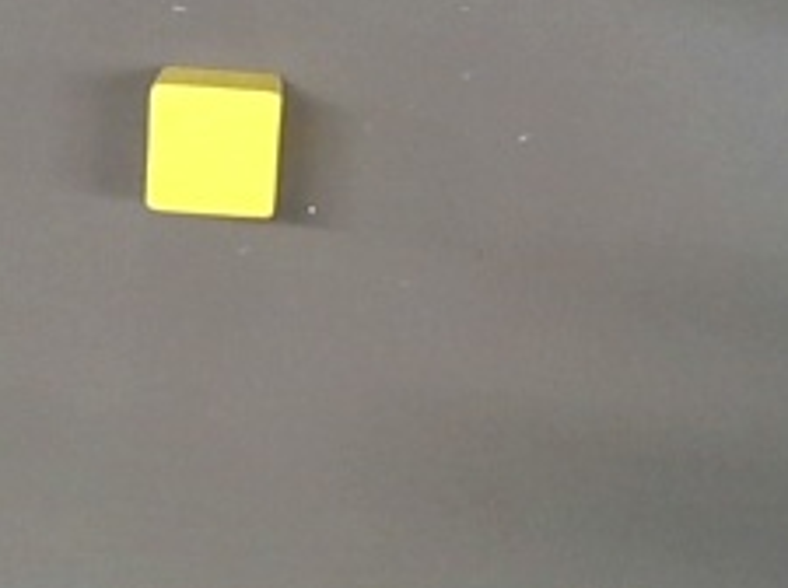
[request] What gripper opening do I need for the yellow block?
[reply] Approx. 49mm.
